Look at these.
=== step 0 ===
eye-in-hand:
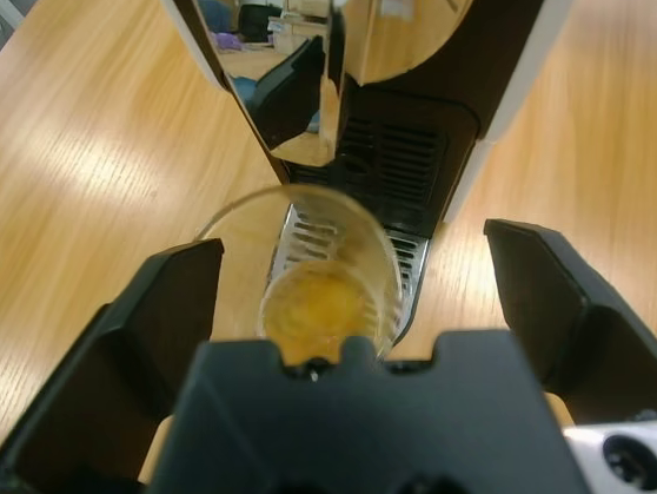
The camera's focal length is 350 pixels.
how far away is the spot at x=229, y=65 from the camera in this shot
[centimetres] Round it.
That's 7 centimetres.

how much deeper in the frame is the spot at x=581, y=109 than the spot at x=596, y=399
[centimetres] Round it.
The gap is 17 centimetres.

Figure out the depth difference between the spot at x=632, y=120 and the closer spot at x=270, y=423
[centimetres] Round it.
That's about 18 centimetres.

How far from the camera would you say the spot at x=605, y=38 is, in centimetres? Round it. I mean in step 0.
Around 25 centimetres.

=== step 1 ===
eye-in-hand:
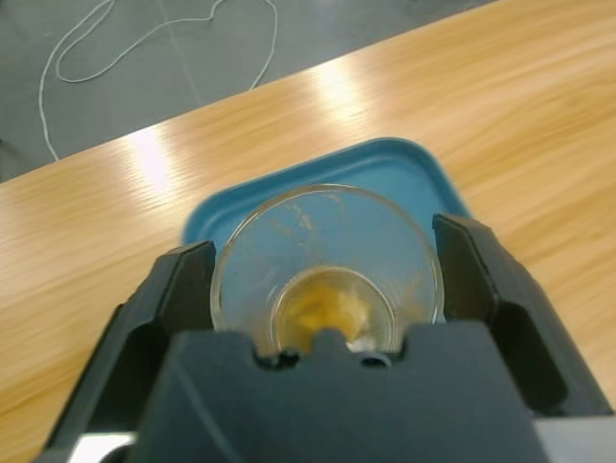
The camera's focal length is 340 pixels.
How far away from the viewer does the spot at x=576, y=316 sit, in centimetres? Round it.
Maybe 18 centimetres.

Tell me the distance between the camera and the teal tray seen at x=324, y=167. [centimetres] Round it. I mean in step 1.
Approximately 24 centimetres.

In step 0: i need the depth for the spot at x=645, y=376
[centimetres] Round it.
I'd say 6 centimetres.

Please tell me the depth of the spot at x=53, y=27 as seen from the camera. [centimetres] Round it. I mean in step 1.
The camera is 173 centimetres from the spot at x=53, y=27.

